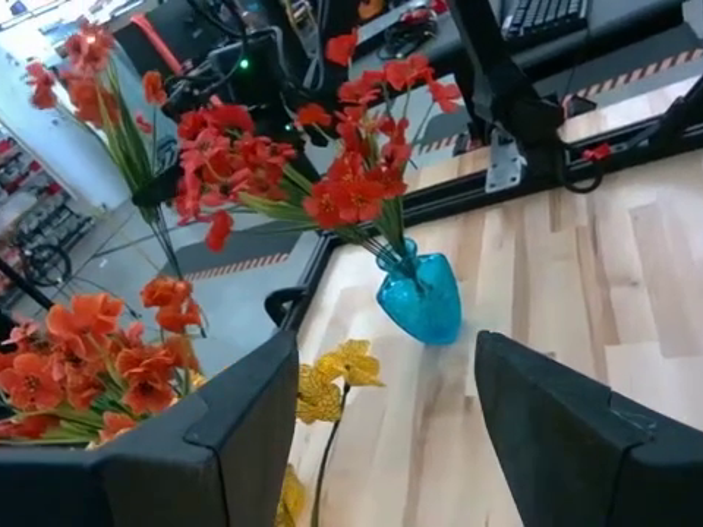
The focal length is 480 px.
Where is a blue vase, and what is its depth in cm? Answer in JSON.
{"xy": [418, 293], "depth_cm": 50.3}
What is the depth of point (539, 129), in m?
0.61
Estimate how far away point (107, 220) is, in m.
5.71
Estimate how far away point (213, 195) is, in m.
0.38
